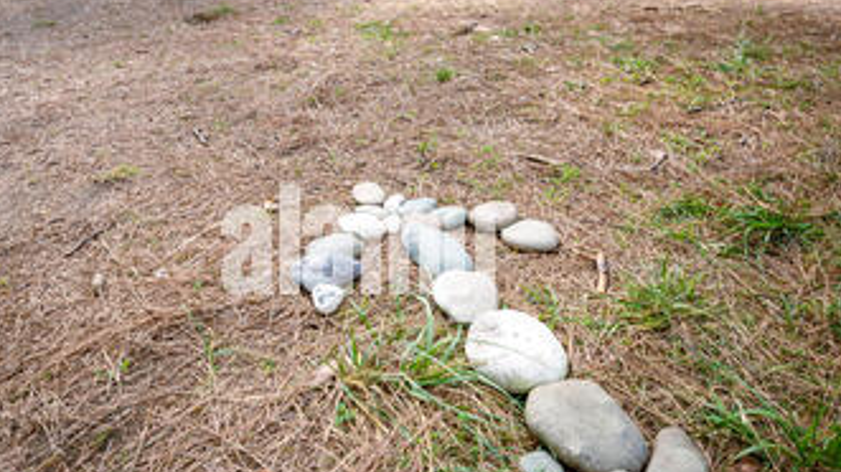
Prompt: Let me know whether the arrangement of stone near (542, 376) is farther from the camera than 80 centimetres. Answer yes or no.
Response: yes

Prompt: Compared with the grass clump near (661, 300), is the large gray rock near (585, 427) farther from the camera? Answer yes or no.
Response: no

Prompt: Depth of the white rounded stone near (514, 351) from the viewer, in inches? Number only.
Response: 41.7

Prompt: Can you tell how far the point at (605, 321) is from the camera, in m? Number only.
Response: 1.145

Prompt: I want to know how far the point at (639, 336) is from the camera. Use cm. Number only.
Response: 111.9

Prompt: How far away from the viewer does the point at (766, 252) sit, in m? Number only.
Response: 1.274

